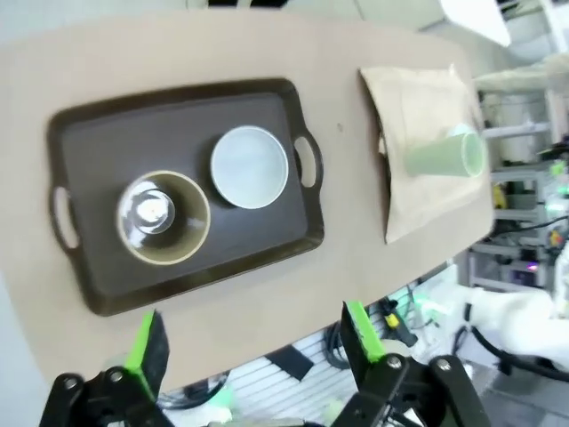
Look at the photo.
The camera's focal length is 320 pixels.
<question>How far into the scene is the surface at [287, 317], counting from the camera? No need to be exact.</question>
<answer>0.5 m.</answer>
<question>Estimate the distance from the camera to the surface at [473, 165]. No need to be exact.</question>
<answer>0.5 m.</answer>
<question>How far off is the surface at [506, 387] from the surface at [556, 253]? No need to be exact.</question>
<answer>2.1 m.</answer>
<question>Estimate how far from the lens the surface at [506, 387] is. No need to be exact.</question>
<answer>2.7 m.</answer>
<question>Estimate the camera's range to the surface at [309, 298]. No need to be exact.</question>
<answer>0.6 m.</answer>
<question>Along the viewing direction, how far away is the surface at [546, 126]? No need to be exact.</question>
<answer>1.6 m.</answer>
